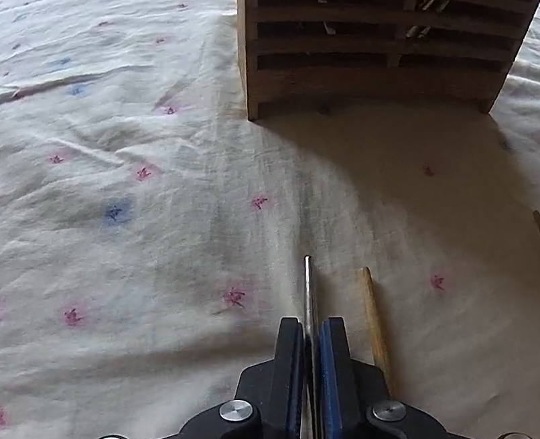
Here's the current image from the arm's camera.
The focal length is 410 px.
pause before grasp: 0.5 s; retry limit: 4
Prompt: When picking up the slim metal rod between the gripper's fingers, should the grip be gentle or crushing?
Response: Gentle

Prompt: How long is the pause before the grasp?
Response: The pause before the grasp is 0.5 s.

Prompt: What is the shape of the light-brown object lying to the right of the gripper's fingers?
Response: Long, thin and straight

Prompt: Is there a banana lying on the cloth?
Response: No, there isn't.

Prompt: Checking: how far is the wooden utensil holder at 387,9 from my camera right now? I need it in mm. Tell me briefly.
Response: Its depth is about 169 millimetres.

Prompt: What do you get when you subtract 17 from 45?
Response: 28

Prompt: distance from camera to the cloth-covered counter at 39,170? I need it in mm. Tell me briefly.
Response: I'd say 183 millimetres.

